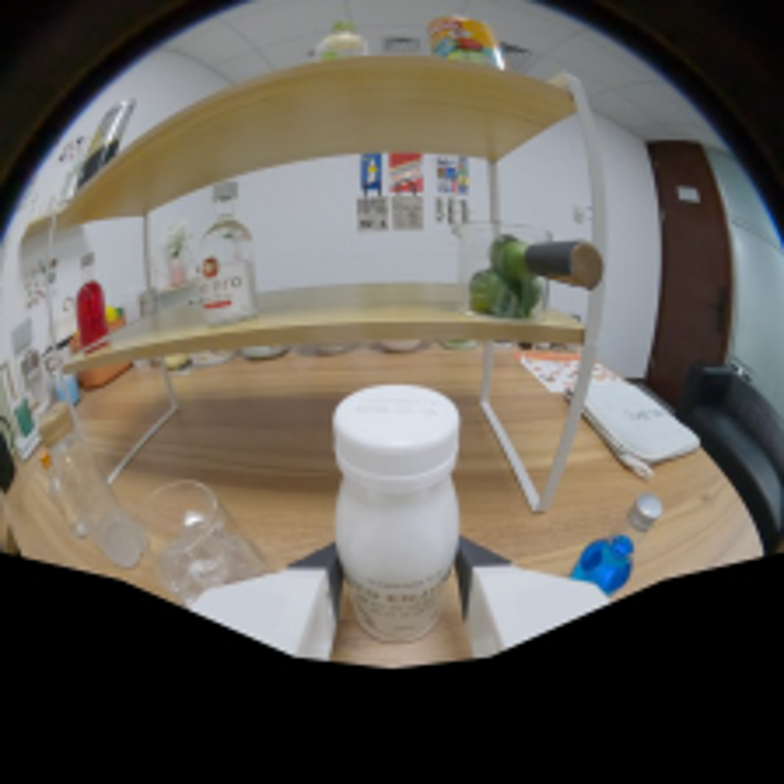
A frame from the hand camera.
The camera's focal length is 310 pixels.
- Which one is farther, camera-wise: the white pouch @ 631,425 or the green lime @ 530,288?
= white pouch
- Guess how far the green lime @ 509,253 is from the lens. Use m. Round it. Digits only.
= 0.14
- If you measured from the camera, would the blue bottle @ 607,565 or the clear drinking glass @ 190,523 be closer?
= blue bottle
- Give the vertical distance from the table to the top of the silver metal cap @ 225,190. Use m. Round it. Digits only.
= 0.26
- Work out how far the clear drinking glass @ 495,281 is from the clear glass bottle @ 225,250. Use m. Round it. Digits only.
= 0.16
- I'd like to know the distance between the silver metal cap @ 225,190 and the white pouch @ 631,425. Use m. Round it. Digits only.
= 0.48
